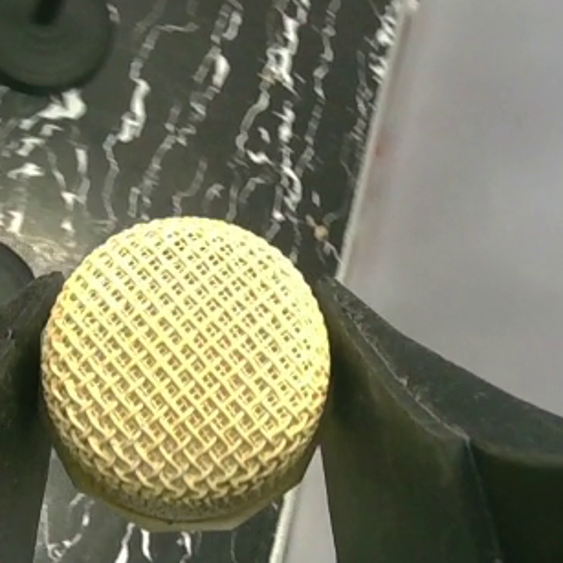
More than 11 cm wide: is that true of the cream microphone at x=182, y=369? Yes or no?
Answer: No.
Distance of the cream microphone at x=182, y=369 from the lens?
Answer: 110 mm.
